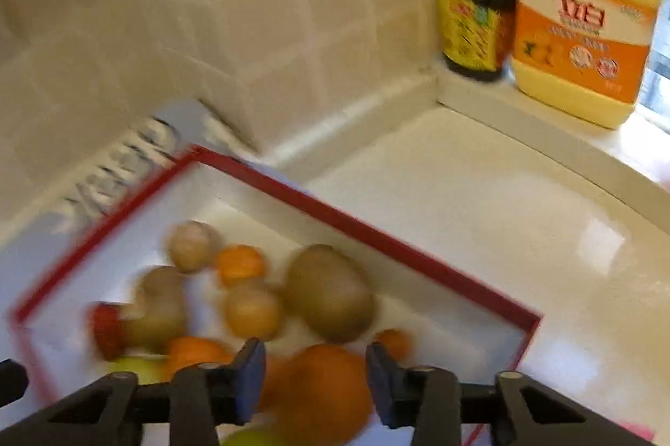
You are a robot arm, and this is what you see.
**What width must the gripper clear to close on the big kiwi?**
I'd estimate 2.6 in.

**For the dark sauce bottle and the big kiwi, which is farther from the camera?**
My answer is the dark sauce bottle.

**When you look at this photo, can you tell me which of the two, the yellow detergent jug or the large orange, is positioned farther away from the camera that took it?**
The yellow detergent jug, by depth.

